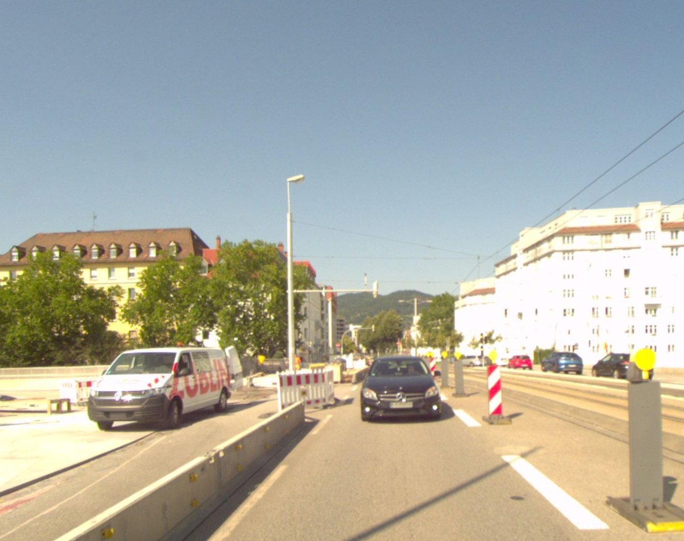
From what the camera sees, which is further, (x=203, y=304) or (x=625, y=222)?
(x=625, y=222)

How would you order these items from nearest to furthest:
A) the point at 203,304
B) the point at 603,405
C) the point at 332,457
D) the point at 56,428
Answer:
the point at 332,457, the point at 603,405, the point at 56,428, the point at 203,304

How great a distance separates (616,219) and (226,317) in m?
59.9

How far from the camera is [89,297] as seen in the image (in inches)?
2846

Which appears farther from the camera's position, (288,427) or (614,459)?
(288,427)

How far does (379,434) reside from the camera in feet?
32.5

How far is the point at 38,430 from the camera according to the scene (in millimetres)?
13763

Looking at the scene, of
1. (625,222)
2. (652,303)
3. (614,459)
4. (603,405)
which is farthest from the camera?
(625,222)

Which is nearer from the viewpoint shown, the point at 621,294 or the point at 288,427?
the point at 288,427

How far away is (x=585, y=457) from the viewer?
6.99m

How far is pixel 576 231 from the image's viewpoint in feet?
253

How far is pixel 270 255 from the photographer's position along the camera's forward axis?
211ft

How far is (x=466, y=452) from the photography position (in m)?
7.78

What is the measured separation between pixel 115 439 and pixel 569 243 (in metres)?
77.0

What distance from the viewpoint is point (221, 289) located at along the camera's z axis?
6092 cm

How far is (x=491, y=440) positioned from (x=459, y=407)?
4.95 m

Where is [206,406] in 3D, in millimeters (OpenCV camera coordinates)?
(-3684, 3815, 14259)

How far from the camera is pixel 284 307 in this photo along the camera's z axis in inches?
2433

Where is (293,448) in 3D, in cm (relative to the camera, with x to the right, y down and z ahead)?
(-83, 320, 900)

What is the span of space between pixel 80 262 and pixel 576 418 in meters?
75.5

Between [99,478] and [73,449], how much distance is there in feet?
12.4

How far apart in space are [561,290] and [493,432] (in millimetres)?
73477

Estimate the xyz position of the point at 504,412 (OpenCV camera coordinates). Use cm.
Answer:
(408, 351, 1212)
